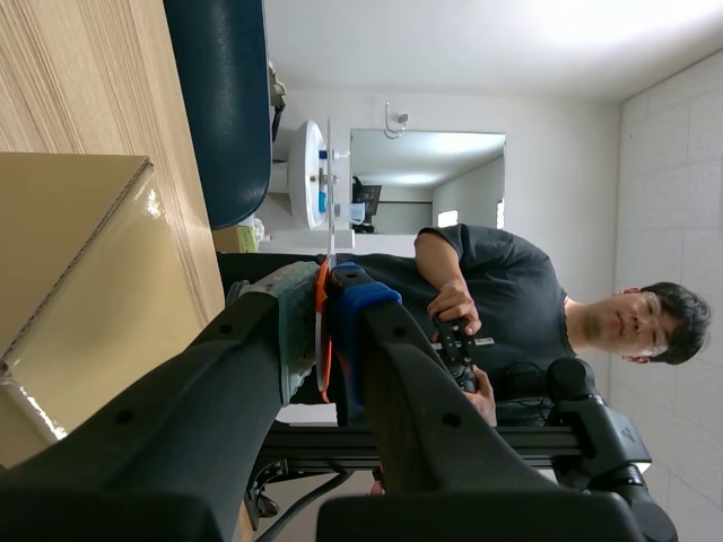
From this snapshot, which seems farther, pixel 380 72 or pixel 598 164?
pixel 598 164

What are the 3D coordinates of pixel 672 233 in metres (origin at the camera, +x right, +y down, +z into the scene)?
(1.484, -0.169, 2.132)

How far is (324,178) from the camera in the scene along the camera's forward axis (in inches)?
96.36

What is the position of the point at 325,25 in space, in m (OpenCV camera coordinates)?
(-0.174, -0.997, 1.803)

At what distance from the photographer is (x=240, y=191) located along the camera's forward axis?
22.43 inches

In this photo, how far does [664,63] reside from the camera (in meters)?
2.019

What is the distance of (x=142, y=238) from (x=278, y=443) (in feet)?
2.453

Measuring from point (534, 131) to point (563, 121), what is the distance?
0.564 feet

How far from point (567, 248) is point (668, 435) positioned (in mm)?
1074

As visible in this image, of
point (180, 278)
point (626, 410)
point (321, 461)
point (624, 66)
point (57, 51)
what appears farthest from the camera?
point (626, 410)

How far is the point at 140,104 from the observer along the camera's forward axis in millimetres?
366

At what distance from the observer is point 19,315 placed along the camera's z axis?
101 millimetres

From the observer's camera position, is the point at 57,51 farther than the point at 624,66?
No

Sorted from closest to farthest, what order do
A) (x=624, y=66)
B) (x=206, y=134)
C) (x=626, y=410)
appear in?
(x=206, y=134), (x=624, y=66), (x=626, y=410)

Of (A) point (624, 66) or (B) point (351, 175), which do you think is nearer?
(A) point (624, 66)

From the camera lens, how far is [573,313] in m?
1.078

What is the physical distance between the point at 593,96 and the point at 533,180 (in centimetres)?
55.4

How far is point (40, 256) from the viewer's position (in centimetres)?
11.6

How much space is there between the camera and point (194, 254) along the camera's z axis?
50.2 centimetres

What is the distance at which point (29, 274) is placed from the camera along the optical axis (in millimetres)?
111

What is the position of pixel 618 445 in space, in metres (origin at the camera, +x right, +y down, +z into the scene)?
(0.464, 0.330, 0.810)

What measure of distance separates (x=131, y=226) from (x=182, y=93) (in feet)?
1.262
